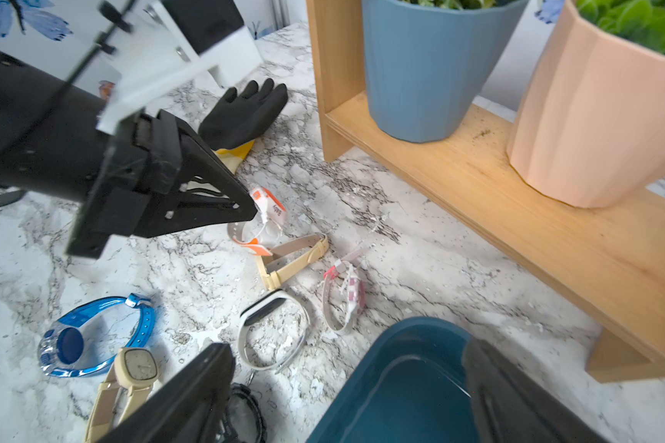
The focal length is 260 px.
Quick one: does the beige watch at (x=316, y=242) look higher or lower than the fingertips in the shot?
higher
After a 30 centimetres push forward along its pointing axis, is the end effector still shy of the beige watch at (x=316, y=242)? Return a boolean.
false
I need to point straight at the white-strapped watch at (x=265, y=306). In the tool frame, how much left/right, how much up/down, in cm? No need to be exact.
left: 7 centimetres, then down: 10 centimetres
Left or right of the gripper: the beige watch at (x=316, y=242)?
left
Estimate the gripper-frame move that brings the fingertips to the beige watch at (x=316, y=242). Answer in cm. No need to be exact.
left: 3 centimetres, then down: 8 centimetres, then forward: 19 centimetres
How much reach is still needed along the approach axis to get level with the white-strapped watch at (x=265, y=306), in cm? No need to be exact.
12 centimetres
